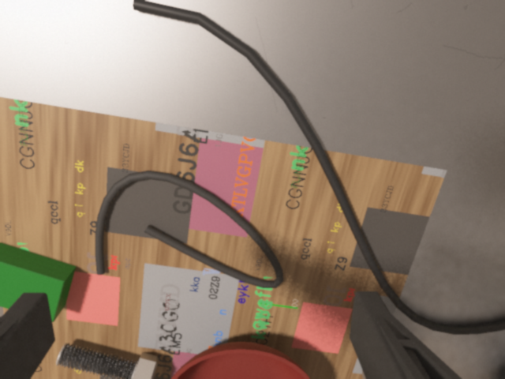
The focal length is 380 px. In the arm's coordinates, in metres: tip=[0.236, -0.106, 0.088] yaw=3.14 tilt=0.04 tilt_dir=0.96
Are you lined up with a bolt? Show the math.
Bolt: at (106, 363)
Spot straight below the gripper: (225, 184)
Error right in the image ≈ -0.084 m
Error up in the image ≈ -0.131 m
Image right, in the arm's axes = (cos(yaw), sin(yaw)) = (cos(3.14), sin(3.14)) = (-1.000, 0.002)
Image up, in the arm's axes = (-sin(yaw), cos(yaw)) = (-0.002, -1.000)
Move = error right · image right + error up · image up = -0.084 · (-1.000, 0.002) + (-0.131) · (-0.002, -1.000) = (0.084, 0.131) m
New position = tip + move = (0.236, -0.106) + (0.084, 0.131) = (0.320, 0.025) m
Length of the move = √(0.084² + 0.131²) = 0.156 m
Lined up (within 0.02 m)? 0.156 ≥ 0.02, so no
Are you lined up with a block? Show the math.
Block: at (33, 277)
Spot straight below the gripper: (225, 184)
Error right in the image ≈ -0.120 m
Error up in the image ≈ -0.056 m
Image right, in the arm's axes = (cos(yaw), sin(yaw)) = (cos(3.14), sin(3.14)) = (-1.000, 0.002)
Image up, in the arm's axes = (-sin(yaw), cos(yaw)) = (-0.002, -1.000)
Move = error right · image right + error up · image up = -0.120 · (-1.000, 0.002) + (-0.056) · (-0.002, -1.000) = (0.120, 0.056) m
New position = tip + move = (0.236, -0.106) + (0.120, 0.056) = (0.356, -0.050) m
Length of the move = √(0.120² + 0.056²) = 0.132 m
Lined up (within 0.02 m)? 0.132 ≥ 0.02, so no
